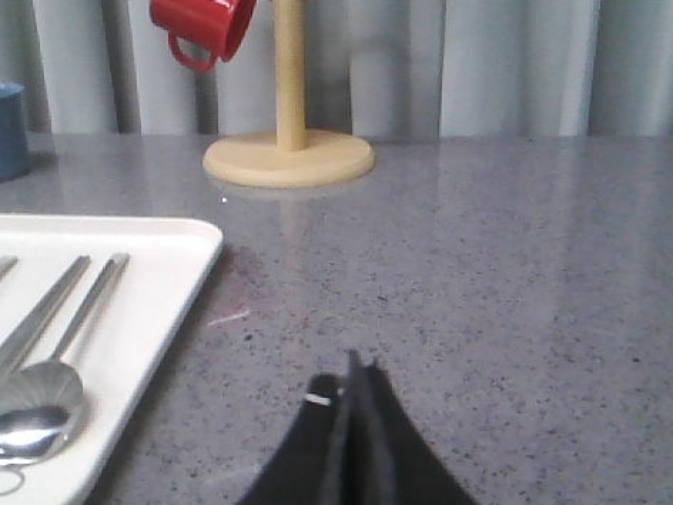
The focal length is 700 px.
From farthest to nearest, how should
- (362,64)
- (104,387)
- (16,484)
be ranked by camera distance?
(362,64) > (104,387) > (16,484)

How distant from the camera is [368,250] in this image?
1.437 ft

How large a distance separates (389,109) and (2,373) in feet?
1.561

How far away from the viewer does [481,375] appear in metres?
0.308

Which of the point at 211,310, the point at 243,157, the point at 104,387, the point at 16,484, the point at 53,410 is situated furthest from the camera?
the point at 243,157

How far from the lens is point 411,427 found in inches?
3.74

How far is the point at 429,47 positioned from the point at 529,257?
0.318 m

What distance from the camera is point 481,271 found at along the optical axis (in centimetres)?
40.7

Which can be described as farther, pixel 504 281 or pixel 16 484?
pixel 504 281

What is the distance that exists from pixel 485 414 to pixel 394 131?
1.506 feet

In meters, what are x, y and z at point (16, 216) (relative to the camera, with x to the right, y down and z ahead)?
(-0.207, -0.024, 0.456)

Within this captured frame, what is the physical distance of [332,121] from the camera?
71.6 centimetres

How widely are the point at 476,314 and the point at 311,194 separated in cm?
21.7

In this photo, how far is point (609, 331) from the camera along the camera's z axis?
34.2cm

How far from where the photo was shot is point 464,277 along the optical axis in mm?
399

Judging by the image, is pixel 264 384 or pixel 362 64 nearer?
pixel 264 384

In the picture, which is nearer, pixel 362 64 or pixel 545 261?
pixel 545 261

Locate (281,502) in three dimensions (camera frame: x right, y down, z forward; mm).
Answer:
(-6, 27, 77)

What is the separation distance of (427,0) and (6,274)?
0.447 meters

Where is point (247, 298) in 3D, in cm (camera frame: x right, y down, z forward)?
(-4.8, 2.5, 37.7)

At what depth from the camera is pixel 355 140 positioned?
638 mm

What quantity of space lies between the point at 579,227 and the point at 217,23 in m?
0.311

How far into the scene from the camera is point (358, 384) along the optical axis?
108 millimetres
